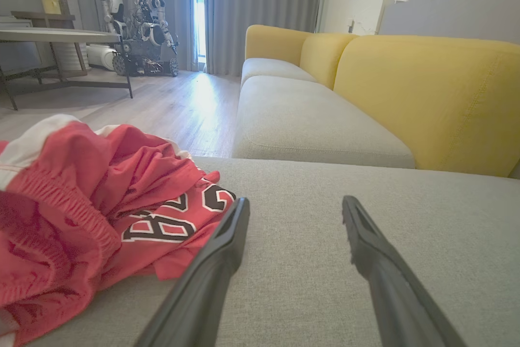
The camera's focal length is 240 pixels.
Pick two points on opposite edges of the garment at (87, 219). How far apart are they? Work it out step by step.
Actual size ≈ 13.7 cm
Edges: (44, 119), (115, 283)
Apparent size = √((115 − 44)² + (283 − 119)²) = 179 px
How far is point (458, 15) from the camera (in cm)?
100.3
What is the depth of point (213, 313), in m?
0.066
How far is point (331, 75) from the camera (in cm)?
167.1
